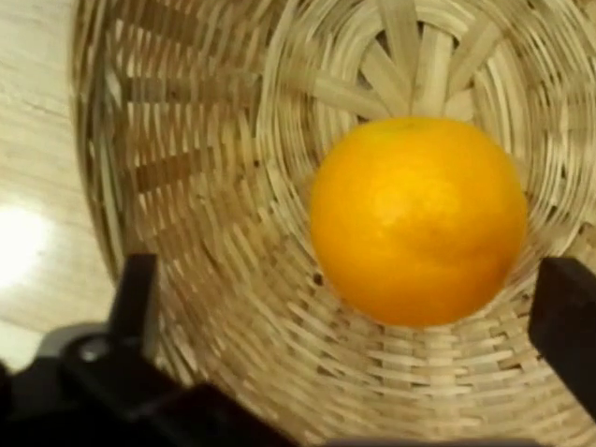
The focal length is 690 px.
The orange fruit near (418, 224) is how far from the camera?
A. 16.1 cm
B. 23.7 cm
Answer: A
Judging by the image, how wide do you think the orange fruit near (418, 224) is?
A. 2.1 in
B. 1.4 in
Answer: A
